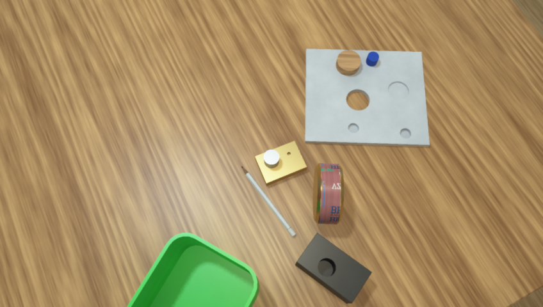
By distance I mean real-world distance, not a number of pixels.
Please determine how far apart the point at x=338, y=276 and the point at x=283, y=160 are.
0.188 m
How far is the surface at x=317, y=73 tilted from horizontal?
0°
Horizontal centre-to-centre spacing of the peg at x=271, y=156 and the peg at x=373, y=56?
0.240 m
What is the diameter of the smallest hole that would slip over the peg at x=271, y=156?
0.023 m
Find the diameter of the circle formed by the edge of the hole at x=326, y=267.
0.024 m
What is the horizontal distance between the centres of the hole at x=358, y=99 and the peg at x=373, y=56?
0.075 m
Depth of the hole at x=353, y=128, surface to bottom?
0.007 m
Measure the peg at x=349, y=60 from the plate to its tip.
0.016 m
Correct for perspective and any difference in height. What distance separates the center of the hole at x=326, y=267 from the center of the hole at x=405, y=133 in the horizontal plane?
0.247 m
